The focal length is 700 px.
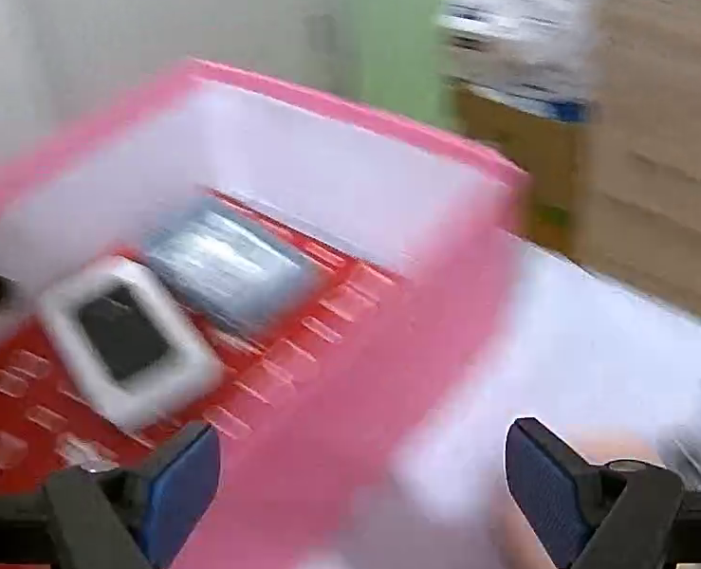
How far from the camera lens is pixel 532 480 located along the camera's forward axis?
115mm

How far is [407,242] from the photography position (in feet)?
1.211

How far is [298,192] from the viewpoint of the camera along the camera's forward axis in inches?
15.99

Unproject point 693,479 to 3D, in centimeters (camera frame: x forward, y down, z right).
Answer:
(28.9, 9.0, 15.7)

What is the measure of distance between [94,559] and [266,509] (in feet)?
0.502

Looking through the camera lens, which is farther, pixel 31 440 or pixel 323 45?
pixel 323 45

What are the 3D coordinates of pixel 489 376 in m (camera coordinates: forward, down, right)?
(0.347, 0.046, 0.069)

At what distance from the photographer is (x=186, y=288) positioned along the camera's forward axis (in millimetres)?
366

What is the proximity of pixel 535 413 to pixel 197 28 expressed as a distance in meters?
1.473

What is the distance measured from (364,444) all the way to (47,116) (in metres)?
1.319

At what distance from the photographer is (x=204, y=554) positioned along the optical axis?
0.654 ft

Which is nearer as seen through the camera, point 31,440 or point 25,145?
point 31,440

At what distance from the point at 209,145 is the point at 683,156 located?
0.977 m

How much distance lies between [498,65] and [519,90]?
7.4 cm

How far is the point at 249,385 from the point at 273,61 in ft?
5.293

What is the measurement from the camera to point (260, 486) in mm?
208

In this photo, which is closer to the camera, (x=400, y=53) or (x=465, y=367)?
(x=465, y=367)

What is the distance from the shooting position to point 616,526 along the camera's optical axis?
0.077 metres

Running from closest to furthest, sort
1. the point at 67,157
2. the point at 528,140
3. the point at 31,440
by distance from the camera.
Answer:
the point at 31,440
the point at 67,157
the point at 528,140

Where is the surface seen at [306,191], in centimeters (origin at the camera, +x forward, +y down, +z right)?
(39.9, -5.3, -2.5)

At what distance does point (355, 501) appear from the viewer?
0.913 ft

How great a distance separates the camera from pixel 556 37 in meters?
1.286

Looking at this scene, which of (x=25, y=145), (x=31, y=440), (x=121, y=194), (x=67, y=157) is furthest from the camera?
(x=25, y=145)
